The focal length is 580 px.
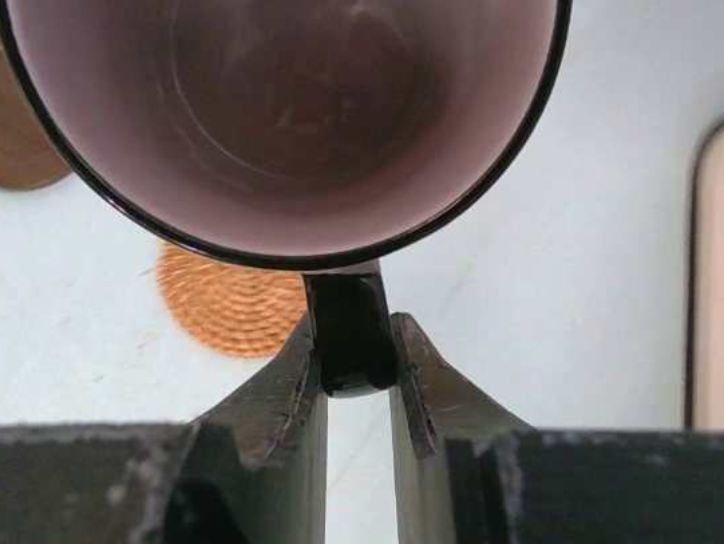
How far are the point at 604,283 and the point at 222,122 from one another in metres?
0.243

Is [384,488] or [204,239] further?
[384,488]

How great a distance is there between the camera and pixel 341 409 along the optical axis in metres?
0.315

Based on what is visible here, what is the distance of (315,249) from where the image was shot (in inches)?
3.80

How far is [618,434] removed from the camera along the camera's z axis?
3.4cm

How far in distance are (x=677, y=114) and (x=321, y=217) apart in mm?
285

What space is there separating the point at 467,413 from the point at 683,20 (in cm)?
34.0

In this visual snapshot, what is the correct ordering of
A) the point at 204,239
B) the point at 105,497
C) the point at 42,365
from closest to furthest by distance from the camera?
the point at 105,497 → the point at 204,239 → the point at 42,365

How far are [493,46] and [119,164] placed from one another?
78 mm

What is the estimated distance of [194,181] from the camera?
0.129m

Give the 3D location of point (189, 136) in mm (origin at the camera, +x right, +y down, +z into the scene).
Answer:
(-44, -34, 145)

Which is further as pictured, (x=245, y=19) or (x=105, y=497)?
(x=245, y=19)

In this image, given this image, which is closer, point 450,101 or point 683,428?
point 450,101

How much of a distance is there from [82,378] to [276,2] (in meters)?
0.241

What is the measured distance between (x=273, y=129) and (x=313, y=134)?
0.037 ft

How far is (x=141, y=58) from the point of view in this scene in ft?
0.432

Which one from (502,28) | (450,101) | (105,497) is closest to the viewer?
(105,497)

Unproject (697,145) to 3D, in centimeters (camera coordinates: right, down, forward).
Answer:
(19.2, -7.2, 32.4)

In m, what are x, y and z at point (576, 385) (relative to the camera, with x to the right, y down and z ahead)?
(0.118, 0.062, 0.319)

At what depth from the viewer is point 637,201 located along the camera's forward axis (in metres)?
0.322

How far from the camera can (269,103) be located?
15.9cm

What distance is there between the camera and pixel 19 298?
1.023ft

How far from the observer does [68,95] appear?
0.099 meters
